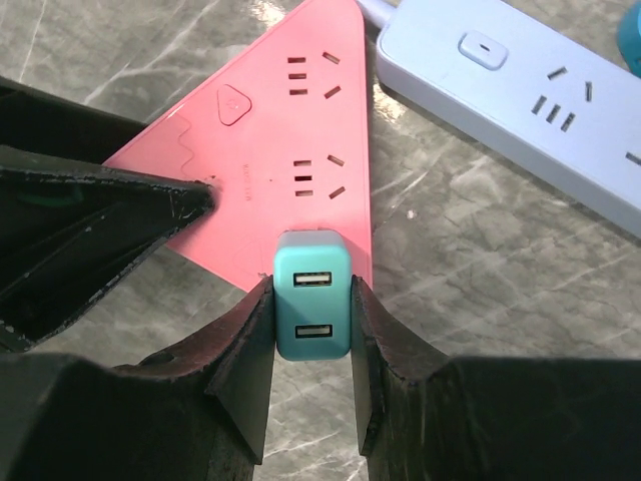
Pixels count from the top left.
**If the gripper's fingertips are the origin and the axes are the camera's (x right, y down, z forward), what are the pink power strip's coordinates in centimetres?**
(-1.0, -6.3, 1.4)

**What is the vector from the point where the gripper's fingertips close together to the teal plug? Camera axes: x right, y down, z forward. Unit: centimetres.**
(0.0, 0.1, -1.9)

